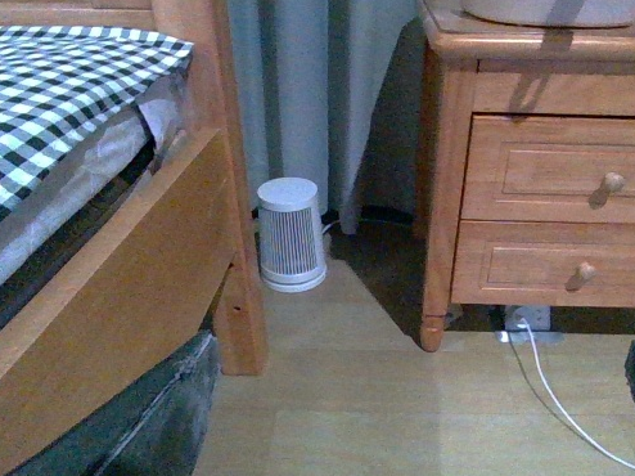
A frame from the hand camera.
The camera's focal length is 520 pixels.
How far in the gripper's pointing direction does the checked cloth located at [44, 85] lie beyond the fingertips? Answer in inches. Tell me briefly.
Answer:
11.8 inches in the pointing direction.
Should the hand be moved left or right to match up with the checked cloth? Tell me briefly.
Answer:
Left, as far as I can tell.
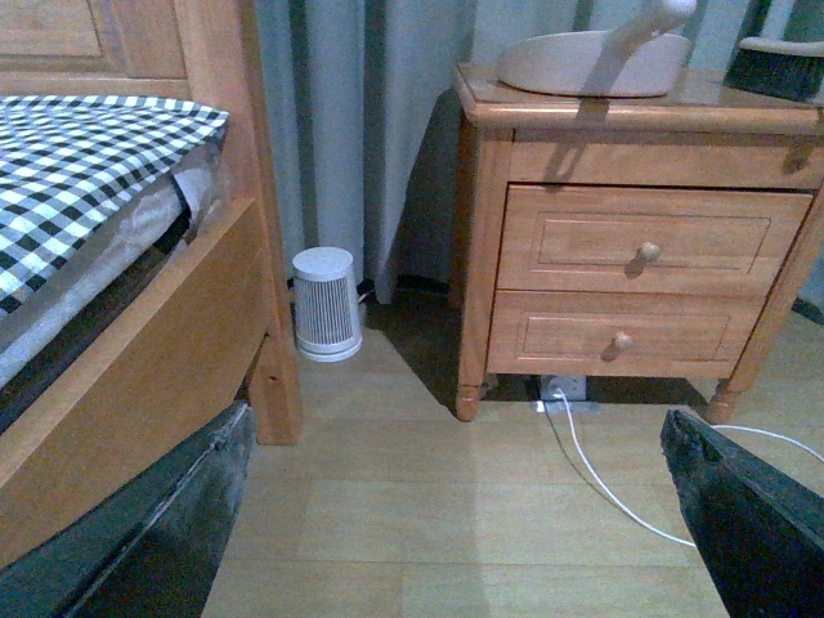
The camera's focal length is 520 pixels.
How far in the gripper's pointing direction does the checked cloth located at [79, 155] lie beyond the fingertips? Answer in inches. Tell me briefly.
Answer:
11.6 inches in the pointing direction.
Should the hand be moved left or right to match up with the checked cloth? Tell me briefly.
Answer:
Left, as far as I can tell.
